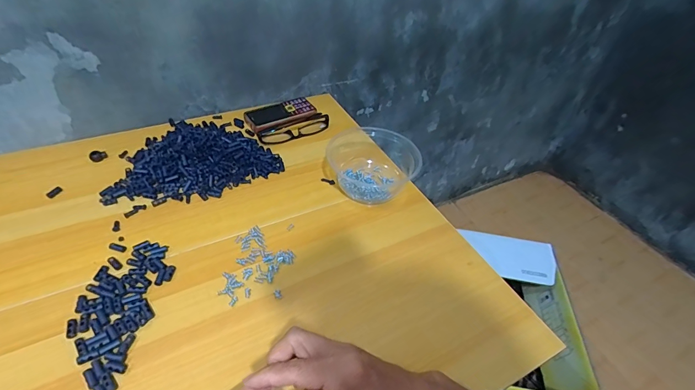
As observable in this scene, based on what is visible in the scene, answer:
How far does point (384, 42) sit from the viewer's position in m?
0.745

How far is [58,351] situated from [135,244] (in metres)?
0.132

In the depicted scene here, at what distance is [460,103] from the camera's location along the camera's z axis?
38.84 inches

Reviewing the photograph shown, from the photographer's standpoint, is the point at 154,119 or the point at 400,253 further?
the point at 154,119

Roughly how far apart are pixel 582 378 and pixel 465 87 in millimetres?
720

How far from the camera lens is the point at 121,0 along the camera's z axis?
0.501m

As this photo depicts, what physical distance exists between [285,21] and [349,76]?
186 mm

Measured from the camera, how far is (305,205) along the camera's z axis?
512 millimetres

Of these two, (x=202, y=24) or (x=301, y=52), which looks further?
(x=301, y=52)

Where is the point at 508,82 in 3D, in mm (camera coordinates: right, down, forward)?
(469, -327, 1038)

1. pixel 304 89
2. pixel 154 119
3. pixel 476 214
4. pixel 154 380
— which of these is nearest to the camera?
pixel 154 380

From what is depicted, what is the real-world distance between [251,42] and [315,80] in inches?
5.86

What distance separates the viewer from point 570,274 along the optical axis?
1.069 m

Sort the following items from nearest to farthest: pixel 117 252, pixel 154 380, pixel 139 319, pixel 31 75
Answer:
pixel 154 380
pixel 139 319
pixel 117 252
pixel 31 75

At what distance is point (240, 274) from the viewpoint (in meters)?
0.420

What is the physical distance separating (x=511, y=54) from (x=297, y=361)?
3.214 ft

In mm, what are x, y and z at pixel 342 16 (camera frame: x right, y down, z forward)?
(-9, -337, 670)

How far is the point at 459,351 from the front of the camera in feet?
1.265

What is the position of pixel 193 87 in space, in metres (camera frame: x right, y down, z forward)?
(-0.270, -0.189, 0.625)

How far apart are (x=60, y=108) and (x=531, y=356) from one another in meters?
0.729

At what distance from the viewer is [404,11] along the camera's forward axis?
727mm

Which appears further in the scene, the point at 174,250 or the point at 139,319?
the point at 174,250

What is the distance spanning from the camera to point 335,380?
25.9 centimetres
